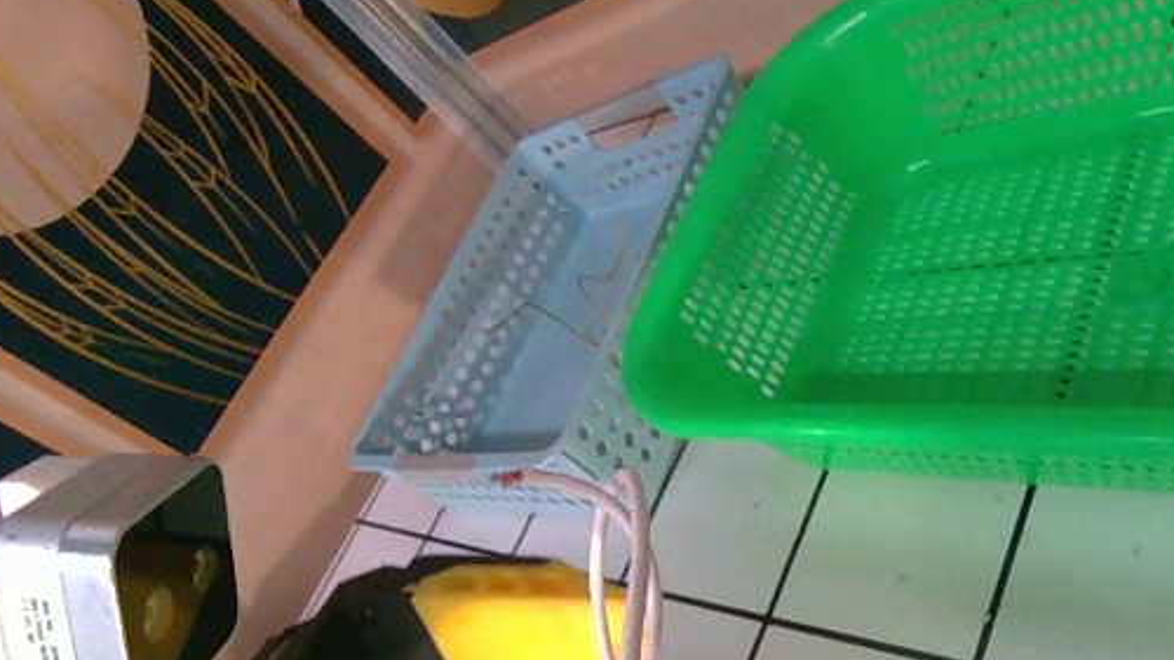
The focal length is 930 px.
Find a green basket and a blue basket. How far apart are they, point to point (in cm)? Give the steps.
Green basket: pixel (992, 236), depth ≈ 45.3 cm
Blue basket: pixel (505, 379), depth ≈ 67.9 cm
Offset in the image plane ≈ 26.7 cm
Depth offset = 67.9 − 45.3 = 22.6 cm
Total distance = √(offset in the image plane² + depth offset²) = √(26.7² + 22.6²) = 35.0 cm
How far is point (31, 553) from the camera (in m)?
0.156
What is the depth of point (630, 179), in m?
0.682
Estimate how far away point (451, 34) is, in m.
0.800
